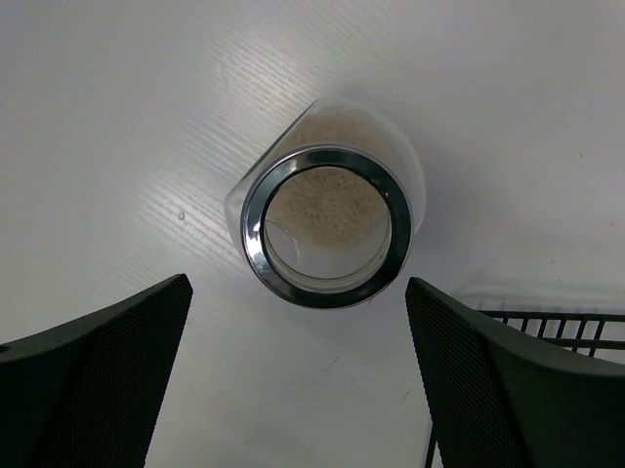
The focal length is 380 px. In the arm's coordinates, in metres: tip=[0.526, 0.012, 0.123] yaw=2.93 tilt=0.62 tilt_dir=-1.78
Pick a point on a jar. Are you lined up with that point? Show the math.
Jar: at (326, 212)
Going straight down, the gripper lands at: (296, 275)
Error right in the image ~ 0.015 m
Error up in the image ~ 0.008 m
Image right, in the arm's axes = (cos(yaw), sin(yaw)) = (cos(2.93), sin(2.93)) = (-0.978, 0.210)
Image up, in the arm's axes = (-sin(yaw), cos(yaw)) = (-0.210, -0.978)
Move = error right * image right + error up * image up = 0.015 * (-0.978, 0.210) + 0.008 * (-0.210, -0.978) = (-0.016, -0.005) m
Target = tip + move = (0.526, 0.012) + (-0.016, -0.005) = (0.510, 0.007) m
Length of the move = sqrt((-0.016)**2 + (-0.005)**2) = 0.017 m
Lined up (within 0.02 m)? 0.017 < 0.02, so yes
